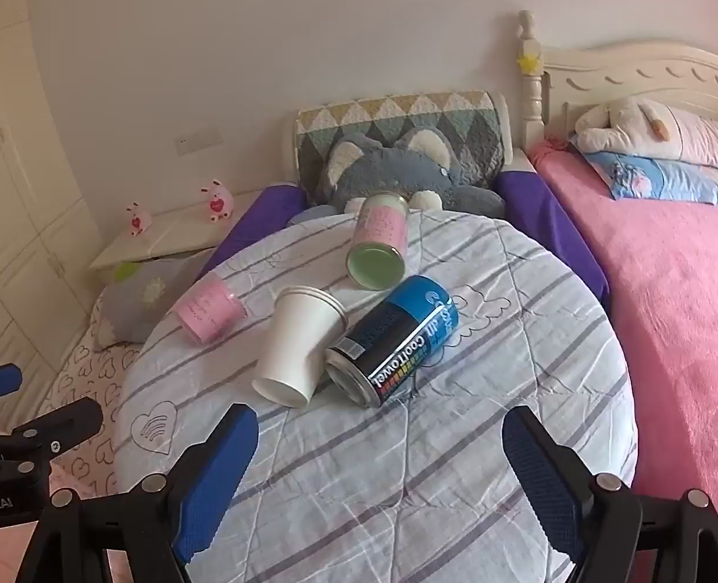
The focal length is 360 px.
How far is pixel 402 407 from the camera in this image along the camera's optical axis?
0.28m

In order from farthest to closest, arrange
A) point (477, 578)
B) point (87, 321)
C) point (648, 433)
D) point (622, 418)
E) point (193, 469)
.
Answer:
point (87, 321), point (648, 433), point (622, 418), point (477, 578), point (193, 469)

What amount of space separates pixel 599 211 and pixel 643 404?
0.51 m

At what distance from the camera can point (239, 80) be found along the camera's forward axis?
115.5cm

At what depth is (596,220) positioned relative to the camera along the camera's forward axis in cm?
71.0

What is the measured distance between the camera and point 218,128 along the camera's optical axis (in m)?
1.29

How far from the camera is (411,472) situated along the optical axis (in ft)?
0.77

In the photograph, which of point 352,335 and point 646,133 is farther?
point 646,133

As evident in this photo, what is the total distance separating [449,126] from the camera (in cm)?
99.4

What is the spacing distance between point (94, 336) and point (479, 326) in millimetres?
1518

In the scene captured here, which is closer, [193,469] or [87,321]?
[193,469]

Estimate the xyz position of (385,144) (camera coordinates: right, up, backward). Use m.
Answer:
(0.075, 0.450, -1.032)

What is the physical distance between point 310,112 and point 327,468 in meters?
1.16

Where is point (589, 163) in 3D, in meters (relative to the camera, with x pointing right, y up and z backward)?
(0.704, 0.414, -0.894)

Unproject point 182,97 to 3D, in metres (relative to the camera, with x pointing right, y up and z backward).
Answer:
(-0.740, 0.819, -1.212)

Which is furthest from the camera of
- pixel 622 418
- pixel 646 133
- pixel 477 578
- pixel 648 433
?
pixel 646 133

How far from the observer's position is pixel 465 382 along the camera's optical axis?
287 millimetres

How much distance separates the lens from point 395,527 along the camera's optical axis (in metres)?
0.20

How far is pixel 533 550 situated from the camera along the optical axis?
167 mm

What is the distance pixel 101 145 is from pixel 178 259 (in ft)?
3.10

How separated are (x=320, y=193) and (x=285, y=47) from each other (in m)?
0.59

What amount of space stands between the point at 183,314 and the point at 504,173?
0.93 metres

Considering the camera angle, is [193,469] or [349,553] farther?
[349,553]
